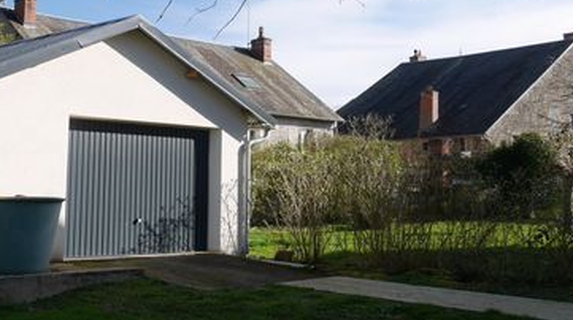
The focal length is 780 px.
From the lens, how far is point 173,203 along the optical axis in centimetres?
1235

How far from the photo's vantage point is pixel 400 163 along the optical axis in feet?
42.4

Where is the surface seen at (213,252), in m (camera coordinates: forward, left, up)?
(12.68, 1.18, -1.50)

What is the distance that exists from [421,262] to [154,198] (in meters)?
4.14

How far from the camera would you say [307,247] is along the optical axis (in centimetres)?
1181

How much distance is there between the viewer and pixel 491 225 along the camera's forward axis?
10254mm

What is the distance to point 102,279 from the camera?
950cm

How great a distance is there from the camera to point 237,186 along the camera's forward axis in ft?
42.5

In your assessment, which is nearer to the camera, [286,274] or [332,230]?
[286,274]

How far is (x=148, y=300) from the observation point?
8598 mm

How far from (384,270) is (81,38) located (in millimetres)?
5323

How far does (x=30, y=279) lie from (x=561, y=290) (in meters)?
6.14

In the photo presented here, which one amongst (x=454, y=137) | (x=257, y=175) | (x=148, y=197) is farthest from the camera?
(x=454, y=137)

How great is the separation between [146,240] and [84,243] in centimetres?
107

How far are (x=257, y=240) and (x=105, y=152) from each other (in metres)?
5.23

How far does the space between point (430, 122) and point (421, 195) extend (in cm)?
2513

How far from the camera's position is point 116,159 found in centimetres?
1159

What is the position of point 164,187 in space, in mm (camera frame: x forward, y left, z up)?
(12219, 1911, -432)

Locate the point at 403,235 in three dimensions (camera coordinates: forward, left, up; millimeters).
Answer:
(11124, -1659, -1062)

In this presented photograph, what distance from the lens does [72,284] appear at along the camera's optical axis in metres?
9.18

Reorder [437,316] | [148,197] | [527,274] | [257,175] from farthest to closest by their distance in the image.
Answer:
[257,175]
[148,197]
[527,274]
[437,316]

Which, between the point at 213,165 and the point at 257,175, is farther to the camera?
the point at 257,175
